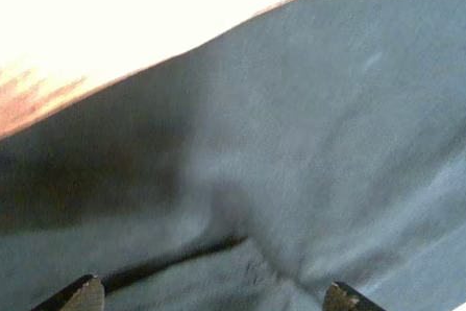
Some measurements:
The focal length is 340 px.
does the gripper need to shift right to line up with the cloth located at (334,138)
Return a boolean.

True

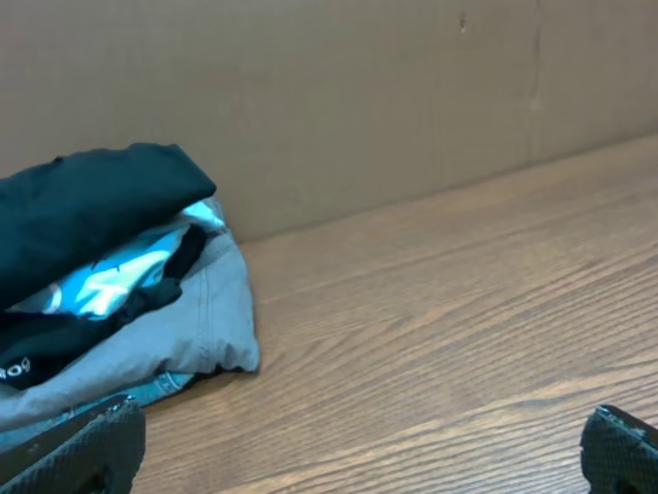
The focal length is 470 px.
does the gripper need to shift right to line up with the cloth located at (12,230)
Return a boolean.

False

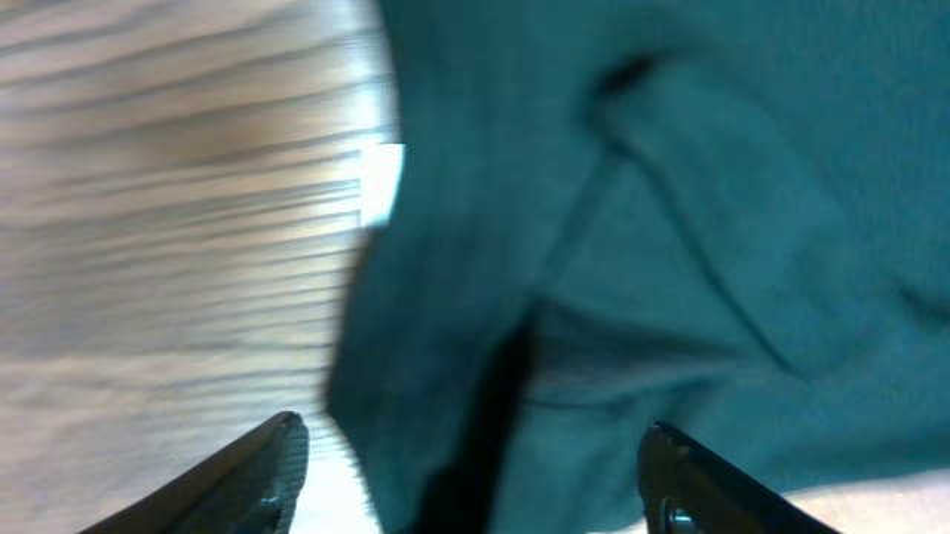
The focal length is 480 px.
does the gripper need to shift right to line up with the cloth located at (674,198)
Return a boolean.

True

